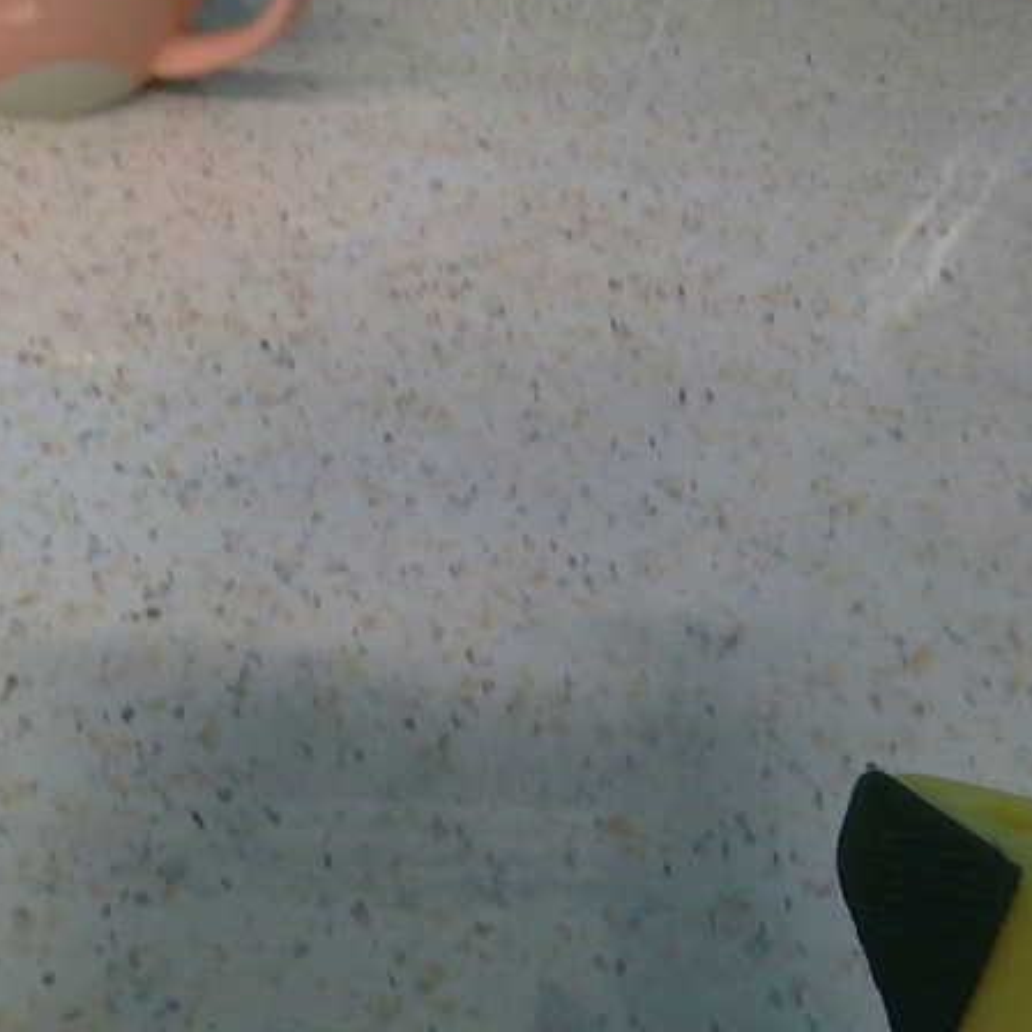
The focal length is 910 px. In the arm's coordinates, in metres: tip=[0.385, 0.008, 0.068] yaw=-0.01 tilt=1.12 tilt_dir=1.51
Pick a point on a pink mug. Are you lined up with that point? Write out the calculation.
Pink mug: pixel (42, 8)
Going straight down, the gripper lands at: (364, 940)
Gap right in the picture ≈ -0.082 m
Gap up in the picture ≈ 0.190 m
Picture right, in the arm's axes = (cos(yaw), sin(yaw)) = (cos(-0.01), sin(-0.01)) = (1.000, -0.010)
Picture up, in the arm's axes = (-sin(yaw), cos(yaw)) = (0.010, 1.000)
Move = gap right * picture right + gap up * picture up = -0.082 * (1.000, -0.010) + 0.190 * (0.010, 1.000) = (-0.080, 0.191) m
Target = tip + move = (0.385, 0.008) + (-0.080, 0.191) = (0.305, 0.199) m
Distance to move = sqrt((-0.080)^2 + 0.191^2) = 0.207 m
Lined up (within 0.02 m)? 0.207 >= 0.02, so no
